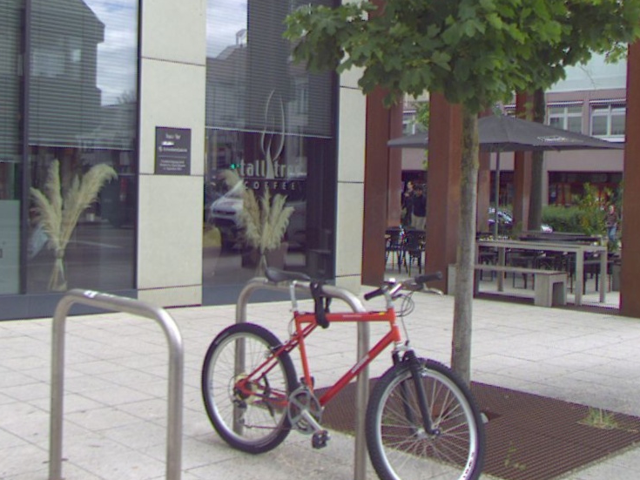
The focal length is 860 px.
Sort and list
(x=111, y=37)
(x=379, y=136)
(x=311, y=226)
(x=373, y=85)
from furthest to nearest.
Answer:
(x=379, y=136)
(x=311, y=226)
(x=111, y=37)
(x=373, y=85)

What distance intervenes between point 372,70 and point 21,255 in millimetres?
4705

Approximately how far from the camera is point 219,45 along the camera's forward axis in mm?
10157

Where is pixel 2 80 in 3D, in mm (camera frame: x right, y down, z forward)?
(-3116, -1502, 8095)

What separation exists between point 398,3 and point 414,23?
1.36 ft

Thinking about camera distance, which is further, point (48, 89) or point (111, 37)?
point (111, 37)

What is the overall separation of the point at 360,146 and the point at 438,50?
7001mm

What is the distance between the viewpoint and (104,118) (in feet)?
29.6

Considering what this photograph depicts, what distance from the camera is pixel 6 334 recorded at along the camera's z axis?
24.1 ft

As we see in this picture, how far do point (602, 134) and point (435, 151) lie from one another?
5188 mm

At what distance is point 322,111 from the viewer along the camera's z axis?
11.5 m

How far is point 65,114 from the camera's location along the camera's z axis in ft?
28.5

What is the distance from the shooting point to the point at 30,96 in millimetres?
8148

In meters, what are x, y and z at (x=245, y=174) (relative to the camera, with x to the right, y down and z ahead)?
(-0.92, -0.77, 10.48)

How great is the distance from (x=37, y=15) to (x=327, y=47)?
4.18 meters

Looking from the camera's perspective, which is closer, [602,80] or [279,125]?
[279,125]

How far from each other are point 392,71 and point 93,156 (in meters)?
5.01

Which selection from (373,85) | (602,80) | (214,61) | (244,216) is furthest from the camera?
(602,80)

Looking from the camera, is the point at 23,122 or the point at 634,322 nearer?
the point at 23,122

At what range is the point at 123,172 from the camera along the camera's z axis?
9.33 metres

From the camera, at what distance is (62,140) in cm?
855

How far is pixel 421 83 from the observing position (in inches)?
224

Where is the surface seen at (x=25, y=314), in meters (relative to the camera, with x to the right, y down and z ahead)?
(-2.93, 0.72, 8.33)
